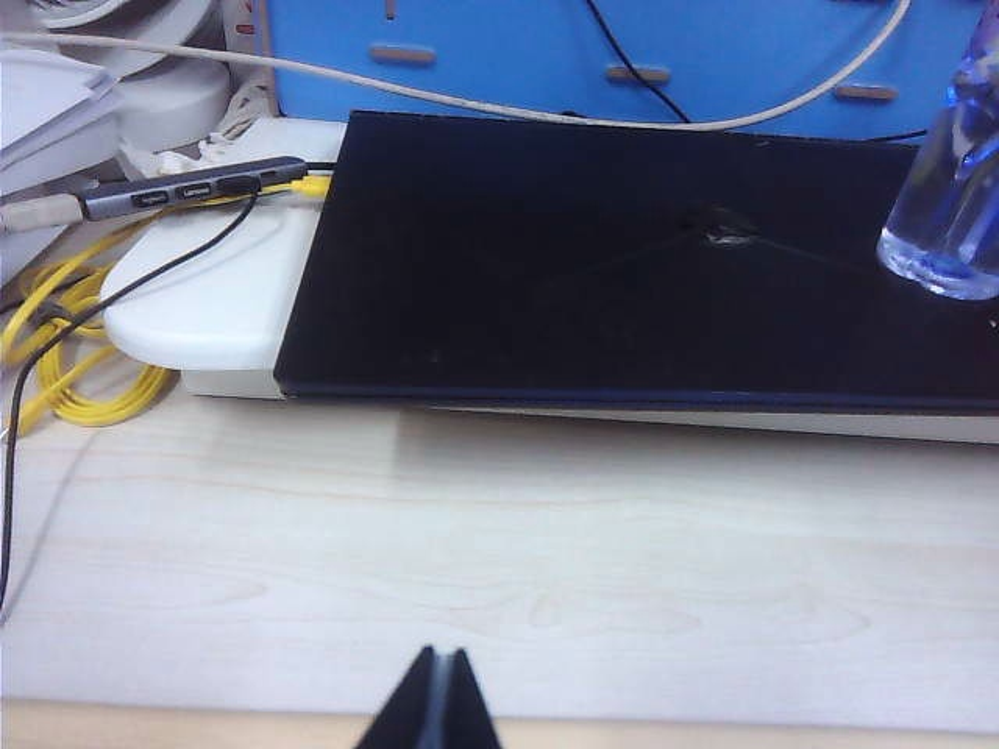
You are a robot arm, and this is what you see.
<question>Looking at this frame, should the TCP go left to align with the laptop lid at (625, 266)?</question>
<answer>No</answer>
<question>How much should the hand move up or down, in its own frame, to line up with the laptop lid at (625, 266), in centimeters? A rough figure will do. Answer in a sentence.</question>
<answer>The up/down offset of the laptop lid at (625, 266) from the tool axis, in the gripper frame, is 2 centimeters down.</answer>
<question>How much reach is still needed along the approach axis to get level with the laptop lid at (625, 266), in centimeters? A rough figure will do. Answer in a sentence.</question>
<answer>Projected onto the approach axis, the distance from the fingertips to the laptop lid at (625, 266) comes to 21 centimeters.</answer>
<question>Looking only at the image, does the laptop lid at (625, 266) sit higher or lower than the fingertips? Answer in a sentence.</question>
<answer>In the image, the laptop lid at (625, 266) appears higher than the fingertips.</answer>
